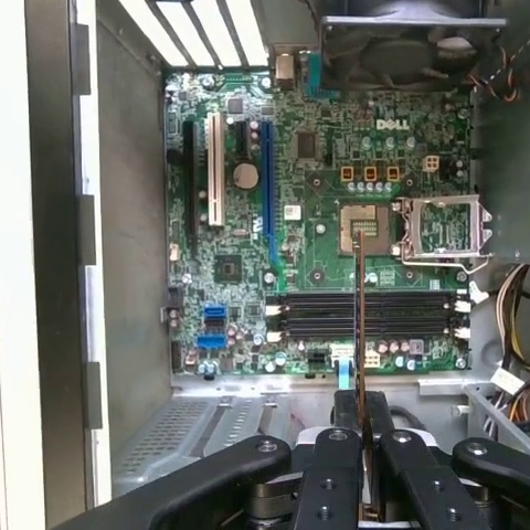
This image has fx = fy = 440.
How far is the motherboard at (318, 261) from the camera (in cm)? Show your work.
True size ≈ 24.0 cm
Opposite edges: (318, 67), (318, 375)
Size in pixels = 375 − 67 = 308 px
Depth = focal length × true size / size in pixels = 440 × 24.0 / 308 = 34.3 cm
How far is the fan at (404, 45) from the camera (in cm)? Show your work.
True size ≈ 9.2 cm
Opposite edges: (321, 45), (493, 45)
Size in pixels = 493 − 321 = 172 px
Depth = focal length × true size / size in pixels = 440 × 9.2 / 172 = 23.5 cm
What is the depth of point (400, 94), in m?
0.352
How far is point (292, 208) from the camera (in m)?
0.353
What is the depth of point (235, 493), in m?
0.097
